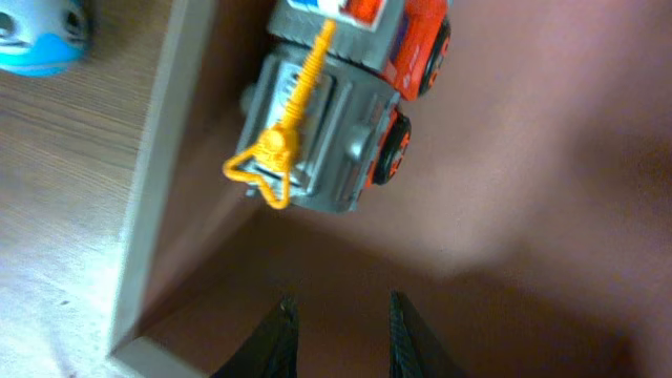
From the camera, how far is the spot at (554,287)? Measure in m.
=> 0.16
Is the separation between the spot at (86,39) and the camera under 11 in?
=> yes
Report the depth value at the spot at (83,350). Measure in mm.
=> 251
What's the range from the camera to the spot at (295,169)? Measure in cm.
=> 12
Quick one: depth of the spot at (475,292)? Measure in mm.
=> 170
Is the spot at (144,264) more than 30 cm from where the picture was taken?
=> no
